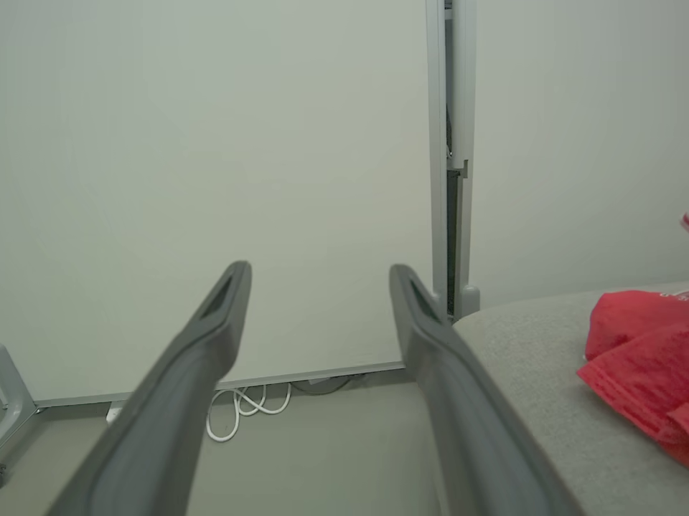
Which one is farther, camera-wise: point 75,216 or point 537,248?

point 537,248

Is point 359,87 less than 1100 millimeters away from where the picture was taken?

yes

Taking depth into account, what's the distance between point 293,372 and point 138,31 in millimetres?

~698 millimeters

More than 980 millimeters between the camera and point 138,31?

no

What's the distance between point 433,64 and point 282,45 in millimetres?

~249 millimeters

Measure how far point 359,87 and point 75,216 are from each other. I need it in millimetres.

~563 millimeters

